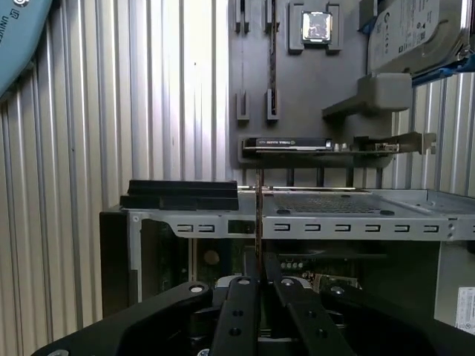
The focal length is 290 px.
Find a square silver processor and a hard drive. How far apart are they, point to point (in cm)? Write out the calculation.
Square silver processor: pixel (315, 21), depth ~ 34.2 cm
Hard drive: pixel (419, 36), depth ~ 26.3 cm
Offset in the image plane ~ 9.2 cm
Depth offset = 34.2 - 26.3 = 7.9 cm
Total distance = sqrt(offset in the image plane**2 + depth offset**2) = sqrt(9.2**2 + 7.9**2) = 12.1 cm
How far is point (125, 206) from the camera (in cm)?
22.0
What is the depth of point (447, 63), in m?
0.234
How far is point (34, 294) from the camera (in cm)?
38.5
